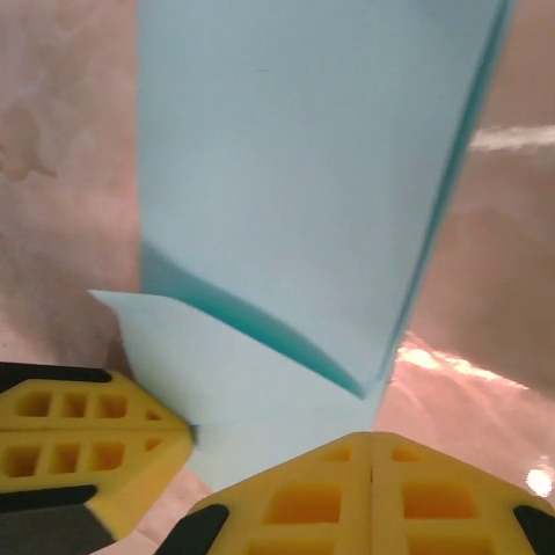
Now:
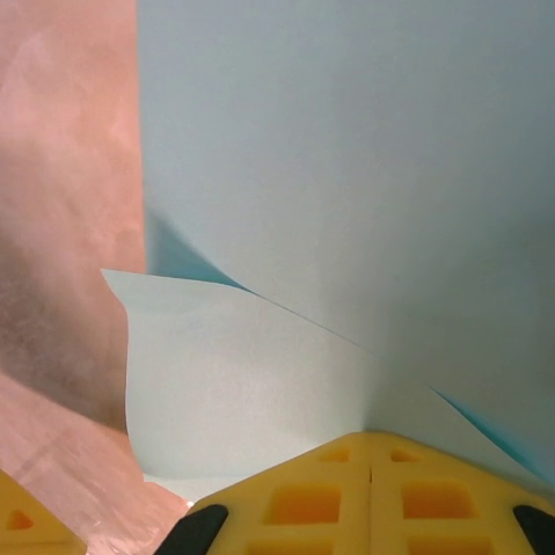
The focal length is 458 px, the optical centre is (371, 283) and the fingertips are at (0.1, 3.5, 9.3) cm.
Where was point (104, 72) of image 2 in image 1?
[128, 151]
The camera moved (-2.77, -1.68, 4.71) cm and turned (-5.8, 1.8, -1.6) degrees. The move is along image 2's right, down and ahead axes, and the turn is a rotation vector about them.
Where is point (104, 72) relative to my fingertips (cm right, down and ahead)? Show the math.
Same point in image 1: (128, 151)
Lens distortion: small
With the camera's turn undone = (128, 151) rotated by (5.8, -1.8, 1.6) degrees = (105, 89)
Shift in y = 89 − 72 = 17 px
Pixels from centre = 89 − 283 = -194 px
Depth = (focal length × move down − pixels from centre × move ahead) ÷ shift = (458 × (-1.68) − (-194) × 4.71) ÷ 17 = (-769.44 − (-913.74)) ÷ 17 = 144.3 ÷ 17 = 8.5 cm
Right of the camera = (x − centre x) × depth ÷ focal length = (104 − 371) × 8.5 ÷ 458 = -5.0 cm
Down from the camera = (y − centre y) × depth ÷ focal length = (72 − 283) × 8.5 ÷ 458 = -3.9 cm
From the fingertips = (right, down, depth) − fingertips = (-5.0, -3.9, 8.5) − (0.1, 3.5, 9.3) = (-5.1, -7.4, -0.8) cm
Would the fingertips close on that exact spot? no
